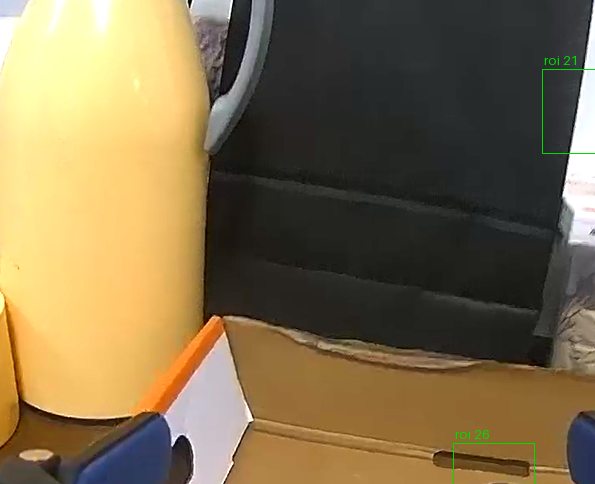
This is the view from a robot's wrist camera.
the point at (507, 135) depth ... 39.8 cm.
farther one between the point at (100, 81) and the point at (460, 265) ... The point at (460, 265).
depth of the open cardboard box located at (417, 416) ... 34.1 cm.
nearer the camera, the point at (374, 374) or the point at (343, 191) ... The point at (374, 374).
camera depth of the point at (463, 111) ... 40.5 cm.
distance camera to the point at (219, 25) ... 45.2 cm.
